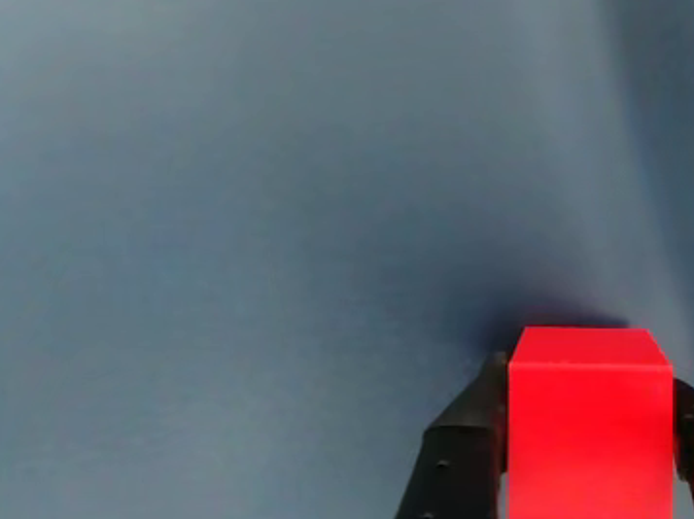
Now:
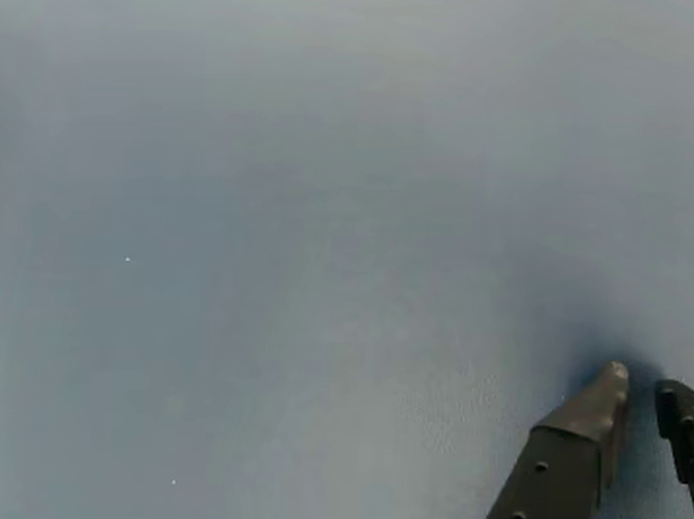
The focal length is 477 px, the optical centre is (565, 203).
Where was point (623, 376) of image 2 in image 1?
moved
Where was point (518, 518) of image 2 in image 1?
on the gripper
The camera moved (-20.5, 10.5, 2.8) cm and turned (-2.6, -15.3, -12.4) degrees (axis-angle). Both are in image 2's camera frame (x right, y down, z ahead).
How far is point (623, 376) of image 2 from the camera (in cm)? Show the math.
In image 1: it moved, so can't triangulate
Depth by eye ≈ 11.3 cm
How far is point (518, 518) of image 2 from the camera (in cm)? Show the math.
In image 1: it moves with the camera, so can't triangulate
Depth by eye ≈ 7.6 cm
